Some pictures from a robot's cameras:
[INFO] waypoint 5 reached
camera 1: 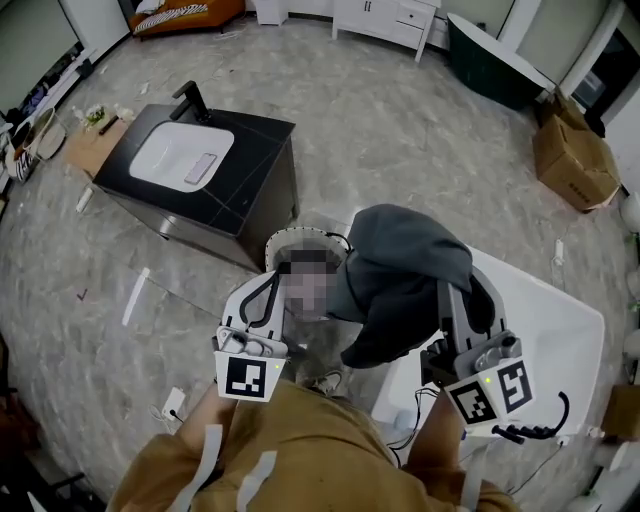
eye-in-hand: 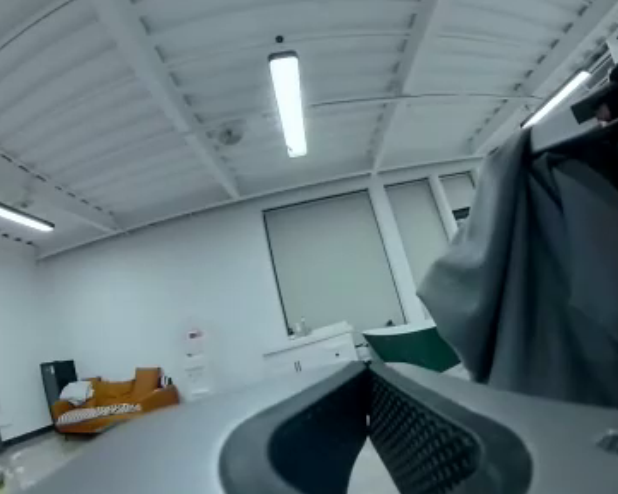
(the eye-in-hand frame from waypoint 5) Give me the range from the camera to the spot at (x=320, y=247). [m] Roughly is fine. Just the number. 3.5
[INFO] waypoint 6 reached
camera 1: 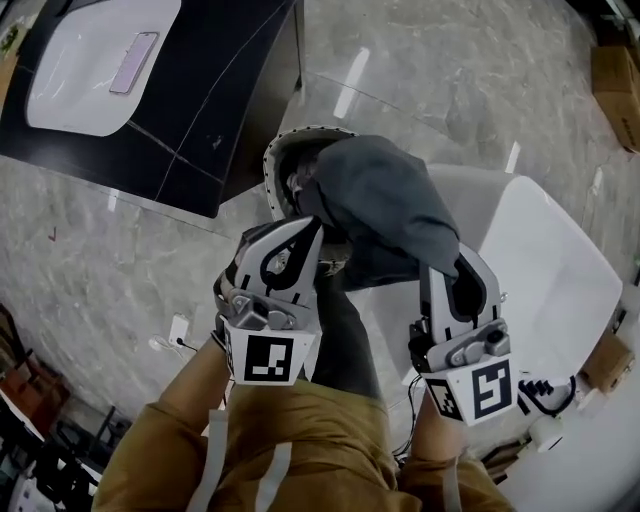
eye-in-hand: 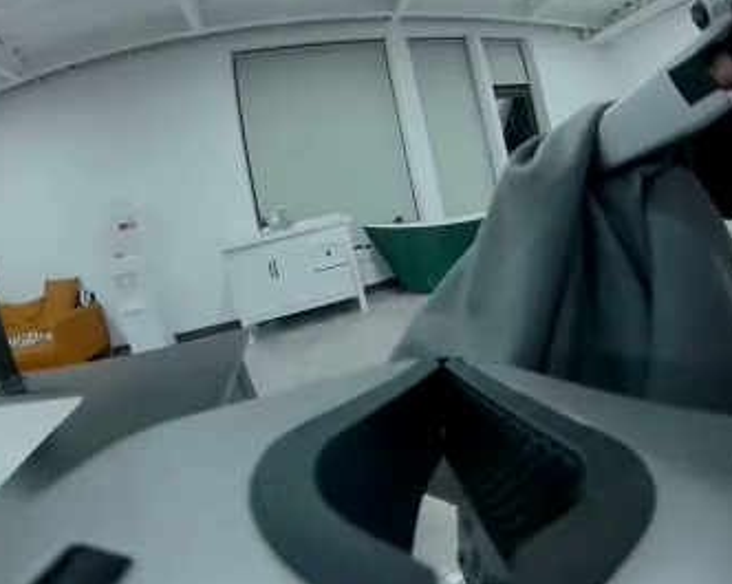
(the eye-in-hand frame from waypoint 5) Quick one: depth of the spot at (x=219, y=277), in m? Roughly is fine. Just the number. 3.4
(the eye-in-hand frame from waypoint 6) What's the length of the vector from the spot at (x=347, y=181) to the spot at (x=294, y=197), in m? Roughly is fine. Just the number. 0.5
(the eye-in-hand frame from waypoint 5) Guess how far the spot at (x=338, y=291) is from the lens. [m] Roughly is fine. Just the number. 3.4
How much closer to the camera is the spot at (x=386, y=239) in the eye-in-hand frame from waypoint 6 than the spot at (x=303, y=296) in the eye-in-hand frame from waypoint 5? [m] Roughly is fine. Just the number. 0.7
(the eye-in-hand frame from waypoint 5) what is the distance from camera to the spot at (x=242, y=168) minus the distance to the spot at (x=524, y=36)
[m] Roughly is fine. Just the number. 1.6
